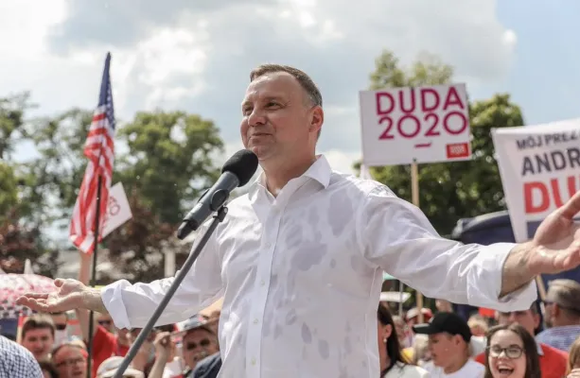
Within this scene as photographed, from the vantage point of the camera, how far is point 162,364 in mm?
6766

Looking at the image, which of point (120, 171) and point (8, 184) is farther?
point (120, 171)

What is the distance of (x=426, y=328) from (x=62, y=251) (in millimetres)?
59125

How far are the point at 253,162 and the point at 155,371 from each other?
4.29 metres

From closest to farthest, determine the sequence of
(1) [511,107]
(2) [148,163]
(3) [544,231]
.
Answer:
(3) [544,231] < (1) [511,107] < (2) [148,163]

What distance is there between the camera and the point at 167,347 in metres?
6.91

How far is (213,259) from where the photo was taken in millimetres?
3326

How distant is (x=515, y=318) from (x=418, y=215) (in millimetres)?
4221

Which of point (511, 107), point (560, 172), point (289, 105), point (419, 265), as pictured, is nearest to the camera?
point (419, 265)

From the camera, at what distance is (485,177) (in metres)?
38.6

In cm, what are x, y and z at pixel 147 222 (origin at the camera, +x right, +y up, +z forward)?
(-668, -157, 4228)

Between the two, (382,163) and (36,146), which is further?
(36,146)

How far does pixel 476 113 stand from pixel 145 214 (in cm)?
1583

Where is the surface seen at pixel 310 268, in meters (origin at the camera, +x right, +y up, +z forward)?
(0.06, -0.25, 2.81)

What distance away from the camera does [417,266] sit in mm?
2578

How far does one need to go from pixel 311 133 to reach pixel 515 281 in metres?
1.15

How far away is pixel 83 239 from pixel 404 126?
12.4ft

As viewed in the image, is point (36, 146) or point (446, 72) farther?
point (36, 146)

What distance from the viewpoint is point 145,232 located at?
42.4 m

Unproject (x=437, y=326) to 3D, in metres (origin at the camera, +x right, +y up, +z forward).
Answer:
(1.09, -1.01, 6.66)

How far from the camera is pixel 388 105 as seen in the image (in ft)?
33.8

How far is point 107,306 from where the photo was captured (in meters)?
3.21

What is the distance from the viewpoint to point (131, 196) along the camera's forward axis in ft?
145
